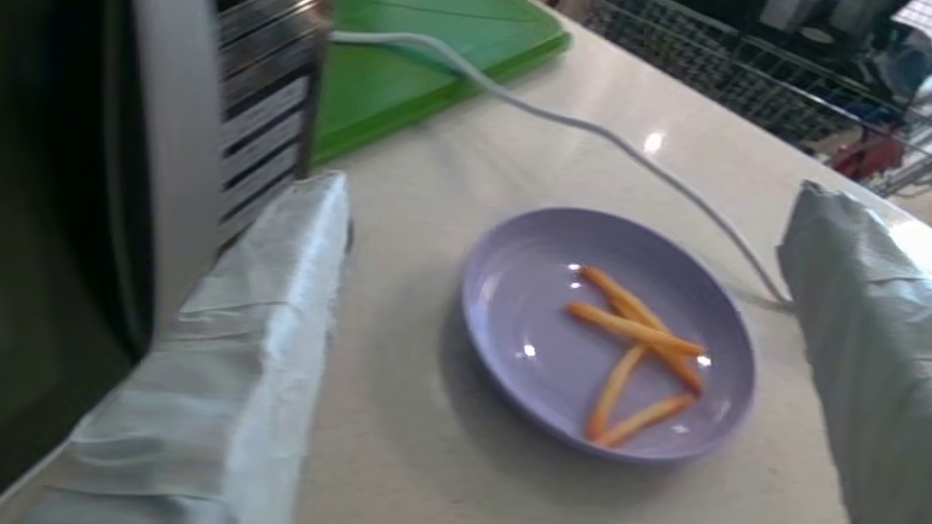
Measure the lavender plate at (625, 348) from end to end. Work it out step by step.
Physical size ≈ 19.2 cm
Opposite edges: (483, 239), (731, 430)
Size in pixels = √((731 − 483)² + (430 − 239)²) = 313 px
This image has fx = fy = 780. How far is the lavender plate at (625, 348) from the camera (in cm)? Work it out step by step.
Depth = focal length × physical size ÷ size in pixels = 780 × 19.2 ÷ 313 = 47.8 cm
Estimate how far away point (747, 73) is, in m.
1.130
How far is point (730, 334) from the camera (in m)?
0.521
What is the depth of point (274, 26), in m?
0.280
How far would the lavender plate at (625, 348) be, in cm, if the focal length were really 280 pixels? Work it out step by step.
Depth = focal length × physical size ÷ size in pixels = 280 × 19.2 ÷ 313 = 17.2 cm
